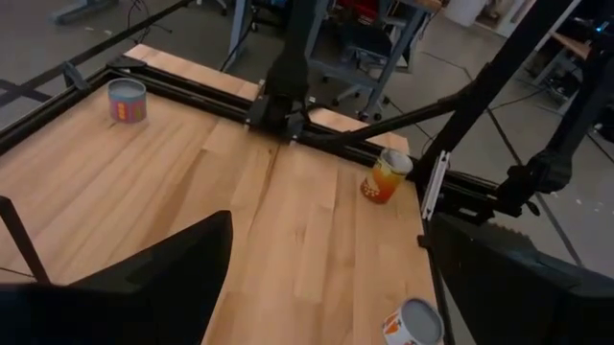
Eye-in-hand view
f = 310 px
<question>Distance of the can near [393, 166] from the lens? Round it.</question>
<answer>23 in</answer>
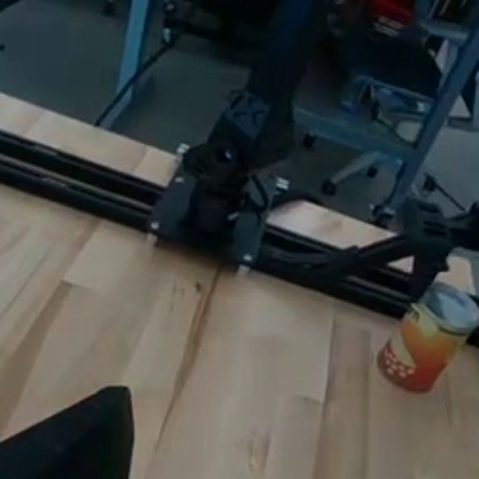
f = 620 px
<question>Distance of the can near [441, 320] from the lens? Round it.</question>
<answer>23 in</answer>
